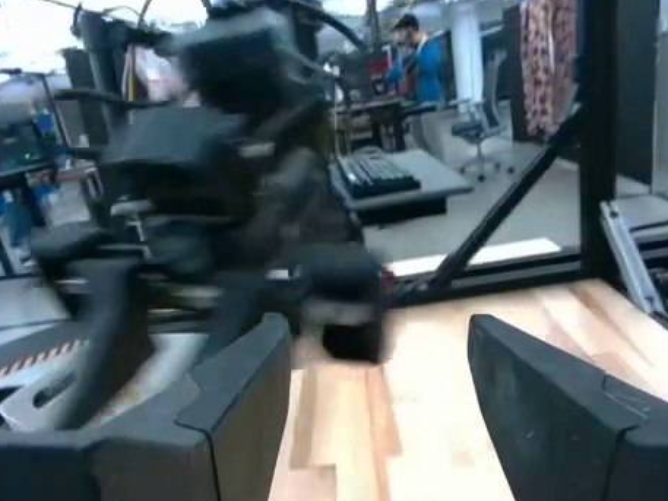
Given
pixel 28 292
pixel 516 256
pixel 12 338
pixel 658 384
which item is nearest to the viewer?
pixel 658 384

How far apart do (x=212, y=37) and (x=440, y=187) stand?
2.791 ft

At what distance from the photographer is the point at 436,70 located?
463.1 cm

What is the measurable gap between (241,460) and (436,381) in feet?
1.501

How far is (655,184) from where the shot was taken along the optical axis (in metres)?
3.569

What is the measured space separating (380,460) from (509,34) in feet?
17.148

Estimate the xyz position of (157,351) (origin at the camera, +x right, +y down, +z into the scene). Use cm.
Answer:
(-9.0, 5.1, 24.2)

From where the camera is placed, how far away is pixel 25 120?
4163mm

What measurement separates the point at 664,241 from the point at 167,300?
27.93 inches

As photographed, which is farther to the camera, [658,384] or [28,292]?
[28,292]

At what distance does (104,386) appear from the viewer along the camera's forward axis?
0.658 feet

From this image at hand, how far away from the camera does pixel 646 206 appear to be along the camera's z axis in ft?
10.415

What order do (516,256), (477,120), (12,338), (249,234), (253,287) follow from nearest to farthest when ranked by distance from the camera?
1. (253,287)
2. (249,234)
3. (516,256)
4. (12,338)
5. (477,120)

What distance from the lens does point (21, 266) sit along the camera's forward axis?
4.446 meters

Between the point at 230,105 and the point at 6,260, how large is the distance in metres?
5.099

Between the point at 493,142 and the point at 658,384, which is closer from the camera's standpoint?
the point at 658,384

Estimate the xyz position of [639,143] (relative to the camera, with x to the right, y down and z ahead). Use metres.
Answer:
(2.335, -0.816, 3.567)

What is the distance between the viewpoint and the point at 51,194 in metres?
5.109

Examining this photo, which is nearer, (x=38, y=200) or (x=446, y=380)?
(x=446, y=380)

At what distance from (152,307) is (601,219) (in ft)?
1.925

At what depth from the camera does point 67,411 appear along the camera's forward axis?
18.5 cm

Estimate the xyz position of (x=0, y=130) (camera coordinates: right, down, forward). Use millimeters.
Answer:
(-2867, -1032, 4064)

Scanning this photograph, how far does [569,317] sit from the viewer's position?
0.567 m
